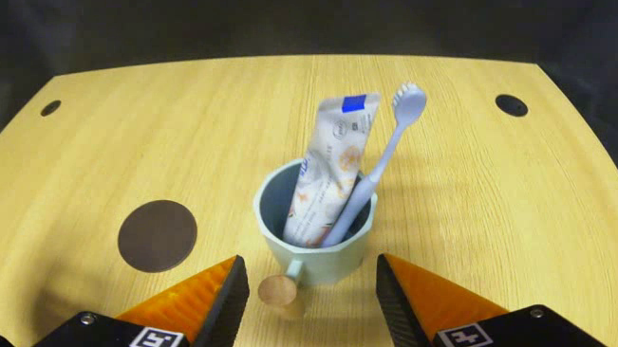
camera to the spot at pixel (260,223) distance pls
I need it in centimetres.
18.5 centimetres.

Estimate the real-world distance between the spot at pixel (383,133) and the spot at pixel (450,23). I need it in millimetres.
231 millimetres.

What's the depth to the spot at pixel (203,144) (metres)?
0.370 metres.

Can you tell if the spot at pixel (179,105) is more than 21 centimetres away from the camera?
Yes.

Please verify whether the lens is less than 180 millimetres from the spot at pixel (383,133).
No.

